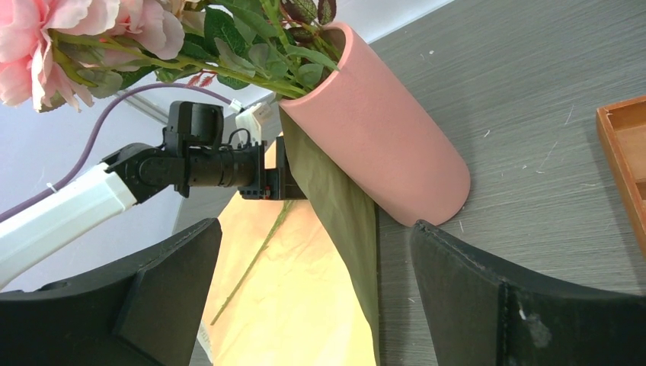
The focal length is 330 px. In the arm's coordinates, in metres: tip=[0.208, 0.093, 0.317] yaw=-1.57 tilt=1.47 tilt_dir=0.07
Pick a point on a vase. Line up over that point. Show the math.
Vase: at (362, 117)
Spot straight below the gripper: (487, 326)
Error right in the image ~ -0.010 m
Error up in the image ~ 0.137 m
Image right, in the arm's axes = (cos(yaw), sin(yaw)) = (cos(-1.57), sin(-1.57)) = (0.001, -1.000)
Image up, in the arm's axes = (-sin(yaw), cos(yaw)) = (1.000, 0.001)
Move = error right * image right + error up * image up = -0.010 * (0.001, -1.000) + 0.137 * (1.000, 0.001) = (0.137, 0.010) m
Target = tip + move = (0.208, 0.093) + (0.137, 0.010) = (0.345, 0.103) m
Length of the move = sqrt(0.137**2 + 0.010**2) = 0.137 m
Lined up before the move (within 0.02 m)? 0.137 >= 0.02, so no
